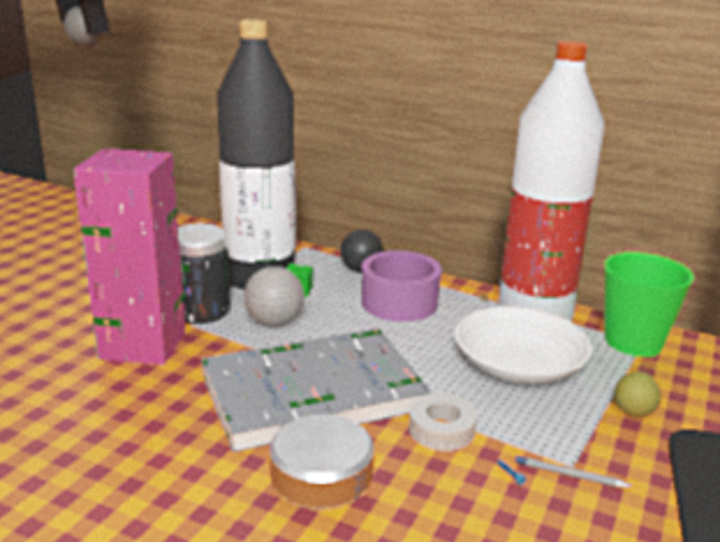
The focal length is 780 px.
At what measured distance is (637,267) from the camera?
0.865 metres

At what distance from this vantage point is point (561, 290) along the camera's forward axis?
862mm

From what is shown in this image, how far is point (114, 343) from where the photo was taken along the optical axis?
0.791 metres

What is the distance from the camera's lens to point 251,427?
26.48 inches

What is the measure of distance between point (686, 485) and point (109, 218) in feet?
1.835

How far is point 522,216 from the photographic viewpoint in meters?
0.841

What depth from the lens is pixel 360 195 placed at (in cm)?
143.6

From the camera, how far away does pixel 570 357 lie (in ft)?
2.638

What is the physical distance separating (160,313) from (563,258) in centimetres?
43.0

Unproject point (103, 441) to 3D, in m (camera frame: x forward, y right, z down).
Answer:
(0.683, -0.224, 0.148)

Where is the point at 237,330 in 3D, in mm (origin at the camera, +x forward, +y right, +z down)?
(861, -135, 65)

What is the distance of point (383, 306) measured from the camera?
88.5 centimetres
